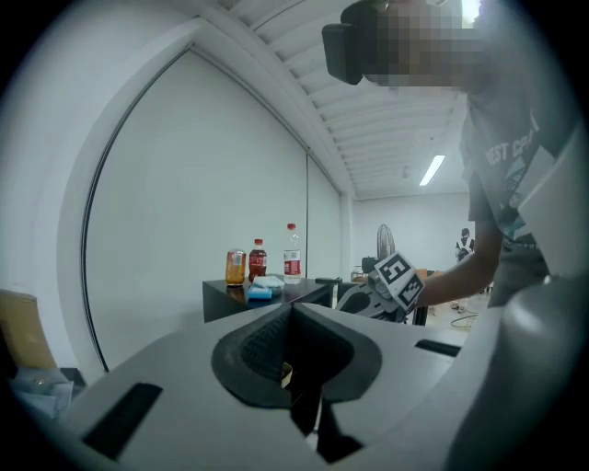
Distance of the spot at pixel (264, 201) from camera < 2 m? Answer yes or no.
yes
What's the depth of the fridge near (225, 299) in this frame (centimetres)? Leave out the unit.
33.6
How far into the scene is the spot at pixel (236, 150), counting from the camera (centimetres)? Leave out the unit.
85.6
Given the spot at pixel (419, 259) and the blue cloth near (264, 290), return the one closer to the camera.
blue cloth near (264, 290)
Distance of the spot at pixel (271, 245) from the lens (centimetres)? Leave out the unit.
113.7
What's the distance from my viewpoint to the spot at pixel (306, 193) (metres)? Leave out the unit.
1.685
